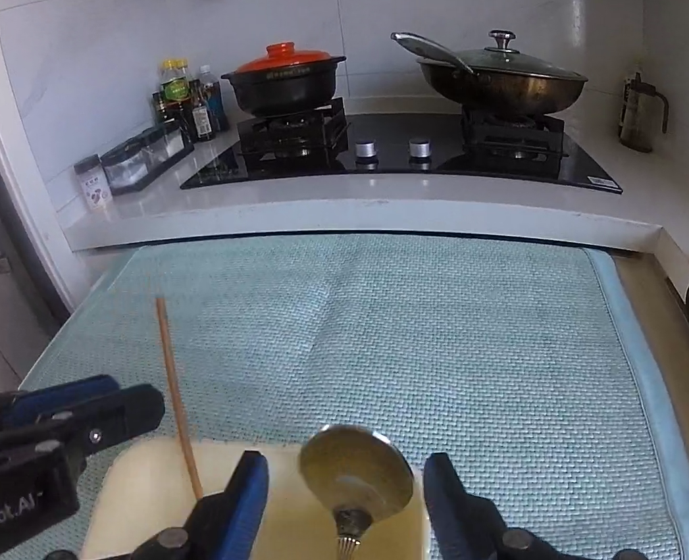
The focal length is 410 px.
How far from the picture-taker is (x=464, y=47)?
867 millimetres

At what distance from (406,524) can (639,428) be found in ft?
0.909

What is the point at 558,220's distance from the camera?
1.614 ft

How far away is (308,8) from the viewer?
2.867ft

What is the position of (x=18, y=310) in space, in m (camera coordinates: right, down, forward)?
(-0.806, 0.031, 0.765)

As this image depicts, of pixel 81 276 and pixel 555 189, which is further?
pixel 81 276

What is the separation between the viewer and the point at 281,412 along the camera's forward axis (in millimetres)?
346

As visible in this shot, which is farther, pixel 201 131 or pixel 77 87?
pixel 201 131

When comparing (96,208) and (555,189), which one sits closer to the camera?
(555,189)

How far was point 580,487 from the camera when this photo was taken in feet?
0.809

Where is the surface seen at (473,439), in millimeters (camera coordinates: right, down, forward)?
(106, 127, 299)

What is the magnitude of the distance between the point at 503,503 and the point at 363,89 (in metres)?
1.002

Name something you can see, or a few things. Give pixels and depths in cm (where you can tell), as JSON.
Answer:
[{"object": "lidded pan", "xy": [501, 76], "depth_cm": 55.4}, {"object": "orange-lidded pot", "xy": [283, 76], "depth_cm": 67.9}, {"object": "stove", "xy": [402, 154], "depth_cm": 67.1}, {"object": "wooden chopstick", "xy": [183, 425]}, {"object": "teal mat", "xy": [416, 346], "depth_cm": 39.2}, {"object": "metal spoon", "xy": [354, 490]}]

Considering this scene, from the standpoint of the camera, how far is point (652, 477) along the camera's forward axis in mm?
236

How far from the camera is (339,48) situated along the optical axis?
0.931 meters

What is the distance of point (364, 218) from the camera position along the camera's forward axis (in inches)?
21.95

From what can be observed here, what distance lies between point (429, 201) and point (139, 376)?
1.367ft

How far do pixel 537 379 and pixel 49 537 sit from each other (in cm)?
48.8
